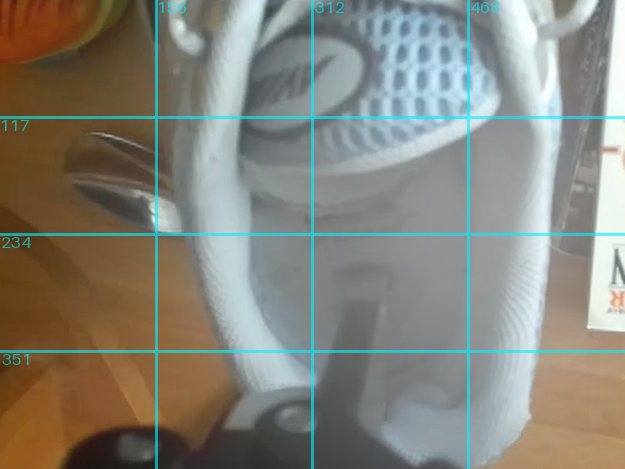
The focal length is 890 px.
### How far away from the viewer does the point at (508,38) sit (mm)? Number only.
140

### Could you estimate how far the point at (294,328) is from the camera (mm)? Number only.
218

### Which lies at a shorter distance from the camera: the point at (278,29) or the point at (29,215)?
point at (278,29)

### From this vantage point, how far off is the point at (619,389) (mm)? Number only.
390

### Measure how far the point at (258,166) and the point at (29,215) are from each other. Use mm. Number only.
281

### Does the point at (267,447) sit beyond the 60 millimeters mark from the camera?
yep

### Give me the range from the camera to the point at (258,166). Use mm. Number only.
172

